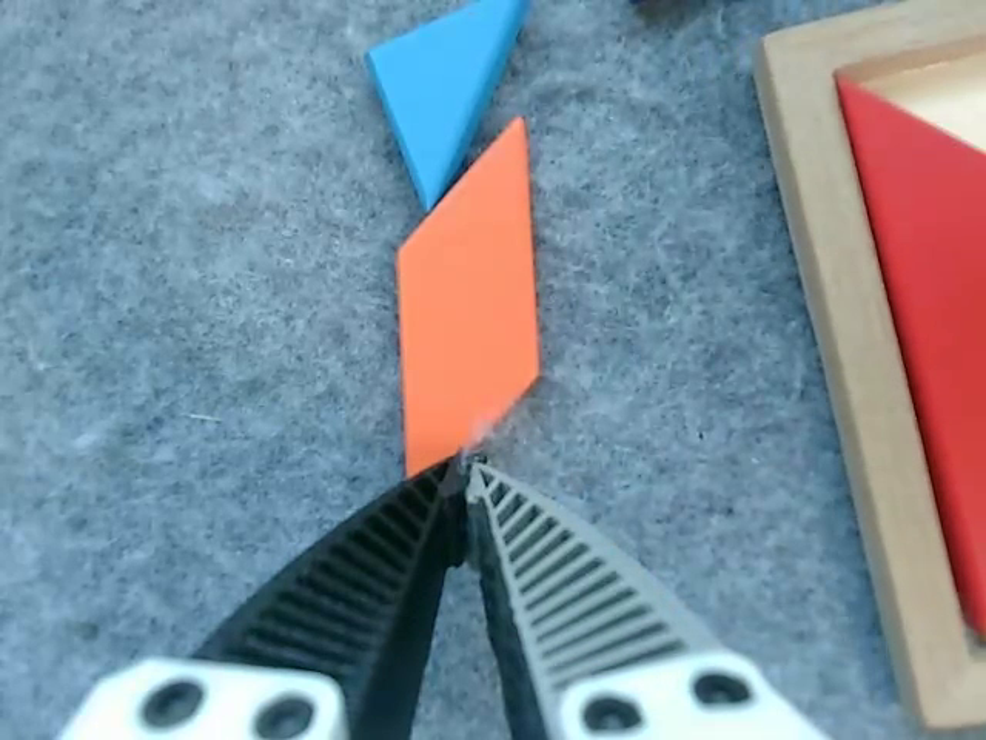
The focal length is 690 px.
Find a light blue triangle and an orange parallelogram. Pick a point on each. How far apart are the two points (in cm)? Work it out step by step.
Light blue triangle: at (444, 73), depth: about 12.9 cm
Orange parallelogram: at (466, 299), depth: about 12.5 cm
Gap across the image: about 4.2 cm
Depth gap = 12.9 - 12.5 = 0.4 cm
Total distance = sqrt(gap across the image^2 + depth gap^2) = sqrt(4.2^2 + 0.4^2) = 4.2 cm
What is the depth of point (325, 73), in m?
0.139
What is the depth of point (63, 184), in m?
0.144
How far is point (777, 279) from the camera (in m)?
0.128
